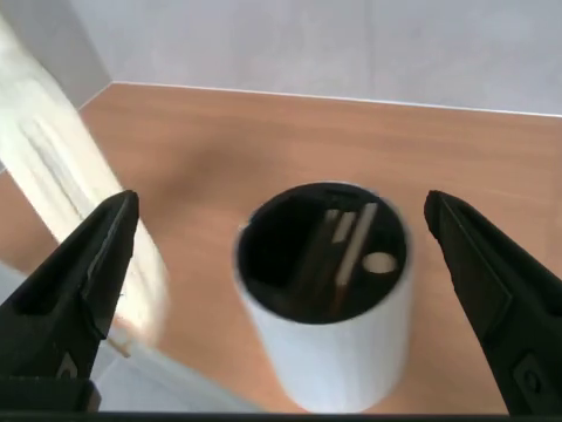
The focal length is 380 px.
Comparing pixel (493,92) with pixel (305,376), the nearer to the camera is pixel (305,376).
Going straight from pixel (560,130) to pixel (362,49) covers 34 cm.
Measured point to point, pixel (305,376) and pixel (295,337) are 7 cm apart.
From pixel (501,203) to pixel (493,92) it is 22 cm.
Of pixel (295,337) and pixel (560,130), the lower depth value goes to pixel (295,337).
Checking pixel (362,49) against pixel (541,34), the farther from the camera turns out to be pixel (362,49).
Seen from the camera, pixel (501,203) lies at a depth of 54 cm.
